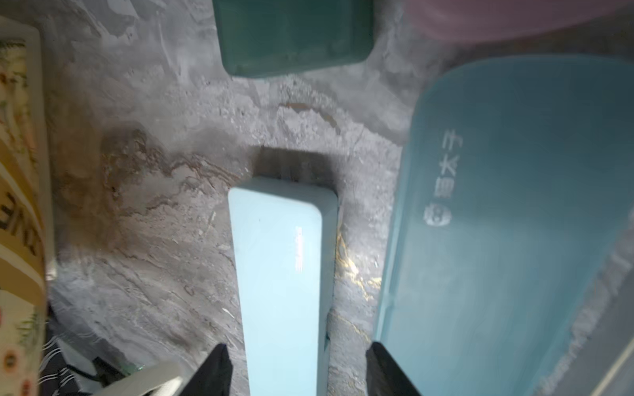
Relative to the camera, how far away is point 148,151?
0.707ft

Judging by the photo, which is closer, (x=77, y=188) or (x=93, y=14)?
(x=93, y=14)

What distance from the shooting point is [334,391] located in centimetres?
21.4

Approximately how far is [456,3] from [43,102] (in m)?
0.362

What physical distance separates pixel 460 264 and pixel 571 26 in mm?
90

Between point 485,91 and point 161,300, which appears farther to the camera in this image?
point 161,300

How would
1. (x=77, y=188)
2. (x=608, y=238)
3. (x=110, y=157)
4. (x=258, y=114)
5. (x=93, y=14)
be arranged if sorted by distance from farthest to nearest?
(x=77, y=188)
(x=110, y=157)
(x=93, y=14)
(x=258, y=114)
(x=608, y=238)

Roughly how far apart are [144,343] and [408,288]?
392 mm

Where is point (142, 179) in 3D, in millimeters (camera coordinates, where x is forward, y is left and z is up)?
(231, 158, 16)

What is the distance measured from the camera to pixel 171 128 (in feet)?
0.641

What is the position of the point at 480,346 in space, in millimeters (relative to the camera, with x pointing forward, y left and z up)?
(134, -81, -69)

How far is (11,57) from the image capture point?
221 mm

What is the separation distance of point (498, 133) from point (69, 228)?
1.526ft

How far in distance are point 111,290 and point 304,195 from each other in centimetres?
35.9

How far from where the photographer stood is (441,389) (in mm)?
149

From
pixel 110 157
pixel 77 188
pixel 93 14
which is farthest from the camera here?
pixel 77 188

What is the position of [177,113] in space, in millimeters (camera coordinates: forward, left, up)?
(189, 101, 56)

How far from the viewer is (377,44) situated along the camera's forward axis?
0.408 feet

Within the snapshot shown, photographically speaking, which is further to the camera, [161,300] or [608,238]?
[161,300]

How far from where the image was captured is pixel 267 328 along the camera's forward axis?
7.31 inches

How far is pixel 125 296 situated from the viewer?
0.328 meters

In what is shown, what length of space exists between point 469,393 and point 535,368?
35mm

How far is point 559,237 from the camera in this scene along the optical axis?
4.29 inches
